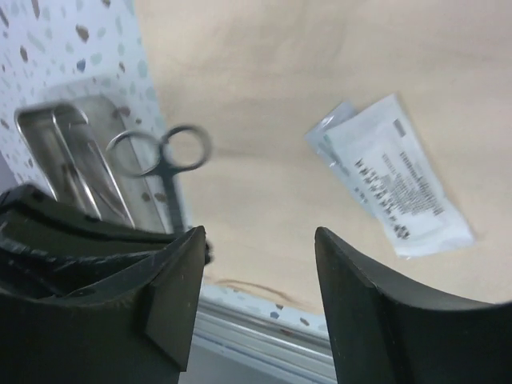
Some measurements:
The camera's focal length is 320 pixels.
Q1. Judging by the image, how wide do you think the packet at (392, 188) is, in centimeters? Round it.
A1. 5 centimeters

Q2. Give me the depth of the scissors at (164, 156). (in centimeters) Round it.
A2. 36 centimeters

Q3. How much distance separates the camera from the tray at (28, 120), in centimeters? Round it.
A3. 41 centimeters

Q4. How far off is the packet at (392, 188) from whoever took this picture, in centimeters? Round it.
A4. 24 centimeters

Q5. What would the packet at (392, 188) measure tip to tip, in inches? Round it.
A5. 5 inches

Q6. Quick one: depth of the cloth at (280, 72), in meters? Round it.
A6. 0.25 meters

